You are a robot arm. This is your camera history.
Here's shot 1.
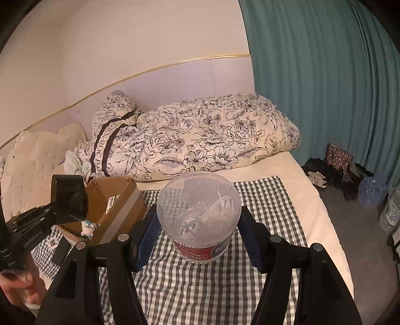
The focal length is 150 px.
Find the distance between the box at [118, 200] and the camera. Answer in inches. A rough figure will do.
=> 15 inches
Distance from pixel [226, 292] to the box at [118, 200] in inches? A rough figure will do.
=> 15 inches
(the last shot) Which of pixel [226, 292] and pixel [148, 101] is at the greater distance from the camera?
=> Pixel [148, 101]
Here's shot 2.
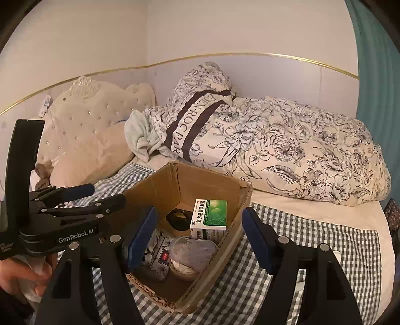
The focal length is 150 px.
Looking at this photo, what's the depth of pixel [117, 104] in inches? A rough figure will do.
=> 48 inches
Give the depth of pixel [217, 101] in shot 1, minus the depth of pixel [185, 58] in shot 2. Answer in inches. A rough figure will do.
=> -13 inches
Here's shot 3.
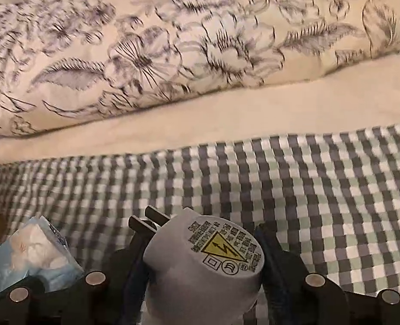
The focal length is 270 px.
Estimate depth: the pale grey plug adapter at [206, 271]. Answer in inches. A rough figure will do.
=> 3 inches
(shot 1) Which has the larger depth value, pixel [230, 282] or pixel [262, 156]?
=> Pixel [262, 156]
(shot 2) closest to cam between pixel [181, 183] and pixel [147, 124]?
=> Pixel [181, 183]
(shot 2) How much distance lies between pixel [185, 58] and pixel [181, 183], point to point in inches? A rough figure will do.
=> 52 inches
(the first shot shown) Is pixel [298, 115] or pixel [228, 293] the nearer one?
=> Pixel [228, 293]
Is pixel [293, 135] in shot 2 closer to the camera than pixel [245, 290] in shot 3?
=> No
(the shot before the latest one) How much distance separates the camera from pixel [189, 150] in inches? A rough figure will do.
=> 22 inches
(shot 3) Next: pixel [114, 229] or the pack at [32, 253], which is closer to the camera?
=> The pack at [32, 253]
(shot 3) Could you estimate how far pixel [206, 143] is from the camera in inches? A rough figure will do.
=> 12 inches
